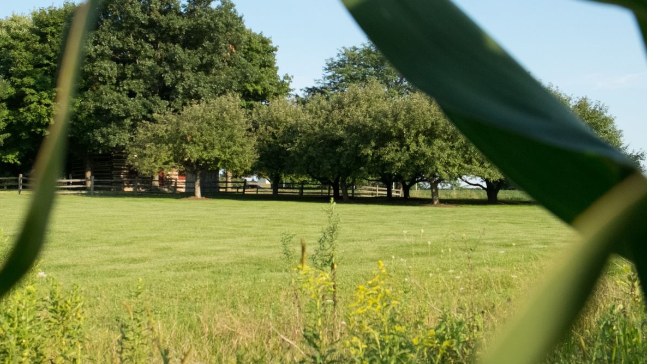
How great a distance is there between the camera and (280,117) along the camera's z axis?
97.3 feet

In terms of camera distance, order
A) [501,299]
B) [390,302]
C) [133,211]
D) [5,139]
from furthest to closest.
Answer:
[5,139]
[133,211]
[501,299]
[390,302]

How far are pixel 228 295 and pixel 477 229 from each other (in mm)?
8227

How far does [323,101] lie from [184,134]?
6117 millimetres

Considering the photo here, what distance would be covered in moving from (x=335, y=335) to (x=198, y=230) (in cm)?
955

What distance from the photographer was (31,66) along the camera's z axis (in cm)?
3040

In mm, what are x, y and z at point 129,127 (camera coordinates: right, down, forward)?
(-9243, -2613, 30750)

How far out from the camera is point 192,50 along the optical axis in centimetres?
3273

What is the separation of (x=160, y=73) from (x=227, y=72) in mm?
3723

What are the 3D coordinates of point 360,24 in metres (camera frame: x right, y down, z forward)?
(0.02, -0.07, 0.29)

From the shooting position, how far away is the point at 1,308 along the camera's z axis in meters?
2.52

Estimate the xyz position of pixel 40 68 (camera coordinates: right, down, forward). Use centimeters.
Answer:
(-1376, -550, 3117)

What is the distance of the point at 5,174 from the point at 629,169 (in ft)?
128

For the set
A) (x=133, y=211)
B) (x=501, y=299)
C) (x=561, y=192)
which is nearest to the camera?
(x=561, y=192)

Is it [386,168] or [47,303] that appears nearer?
[47,303]

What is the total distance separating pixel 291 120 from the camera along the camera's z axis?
29062mm

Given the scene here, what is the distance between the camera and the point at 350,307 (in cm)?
308

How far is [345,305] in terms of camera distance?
3918 mm

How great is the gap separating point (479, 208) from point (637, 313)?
1911cm

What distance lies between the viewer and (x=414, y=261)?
7.27 m

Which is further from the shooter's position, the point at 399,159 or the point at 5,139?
the point at 5,139

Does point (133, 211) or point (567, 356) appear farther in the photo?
point (133, 211)

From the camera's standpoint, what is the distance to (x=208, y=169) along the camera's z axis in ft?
94.0
